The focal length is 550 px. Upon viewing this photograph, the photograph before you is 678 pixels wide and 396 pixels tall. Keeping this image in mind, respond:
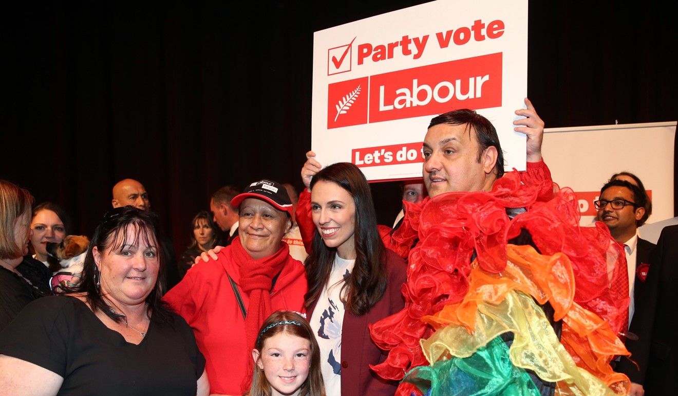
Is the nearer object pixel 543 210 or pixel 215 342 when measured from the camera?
pixel 543 210

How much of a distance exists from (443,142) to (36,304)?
5.26 feet

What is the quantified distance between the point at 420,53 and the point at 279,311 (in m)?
1.32

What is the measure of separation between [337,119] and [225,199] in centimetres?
303

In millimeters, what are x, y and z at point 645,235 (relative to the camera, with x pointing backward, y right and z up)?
(-4133, 2303, -280)

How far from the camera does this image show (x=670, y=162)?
4086mm

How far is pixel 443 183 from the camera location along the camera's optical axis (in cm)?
201

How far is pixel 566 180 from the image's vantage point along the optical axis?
4.35m

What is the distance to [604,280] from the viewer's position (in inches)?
63.6

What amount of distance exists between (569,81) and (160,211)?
477 cm

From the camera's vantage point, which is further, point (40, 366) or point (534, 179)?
point (534, 179)

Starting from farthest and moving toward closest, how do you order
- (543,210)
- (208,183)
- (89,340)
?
1. (208,183)
2. (89,340)
3. (543,210)

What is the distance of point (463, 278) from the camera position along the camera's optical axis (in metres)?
1.74

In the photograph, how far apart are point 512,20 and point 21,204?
2335mm

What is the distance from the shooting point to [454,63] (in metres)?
2.40

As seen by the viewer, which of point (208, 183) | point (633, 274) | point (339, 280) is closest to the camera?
point (339, 280)

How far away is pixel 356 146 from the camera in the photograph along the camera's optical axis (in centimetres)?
269

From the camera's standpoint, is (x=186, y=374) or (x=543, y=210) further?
(x=186, y=374)

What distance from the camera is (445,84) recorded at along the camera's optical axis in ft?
7.95

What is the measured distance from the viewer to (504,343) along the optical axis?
1.56m

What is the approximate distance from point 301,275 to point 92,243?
1.06 meters

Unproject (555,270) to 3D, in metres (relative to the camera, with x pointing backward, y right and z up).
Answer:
(-1.53, 0.60, -0.20)

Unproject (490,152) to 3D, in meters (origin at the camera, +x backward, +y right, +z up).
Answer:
(-2.07, 0.57, 0.17)
